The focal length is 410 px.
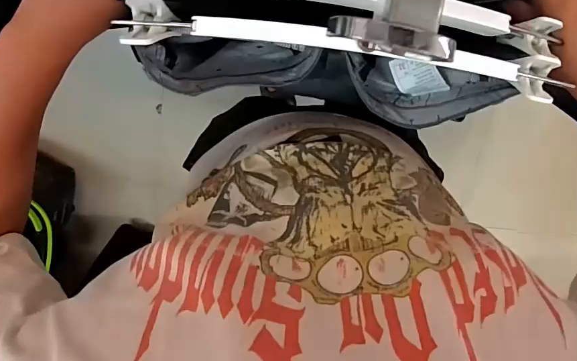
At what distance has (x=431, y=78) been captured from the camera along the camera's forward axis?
369mm

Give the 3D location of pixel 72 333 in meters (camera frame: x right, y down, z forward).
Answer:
(-0.123, 0.089, 0.199)

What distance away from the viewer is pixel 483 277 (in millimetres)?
227

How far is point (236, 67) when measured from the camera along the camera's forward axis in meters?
0.39

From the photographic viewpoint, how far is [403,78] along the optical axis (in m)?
0.39

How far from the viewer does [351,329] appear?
0.20m

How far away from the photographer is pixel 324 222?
281mm

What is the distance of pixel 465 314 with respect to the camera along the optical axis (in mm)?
200

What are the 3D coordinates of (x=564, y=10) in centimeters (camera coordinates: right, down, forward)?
(18.6, -11.2, 21.2)

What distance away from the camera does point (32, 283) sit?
0.843ft

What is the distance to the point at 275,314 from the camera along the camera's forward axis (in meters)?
0.20
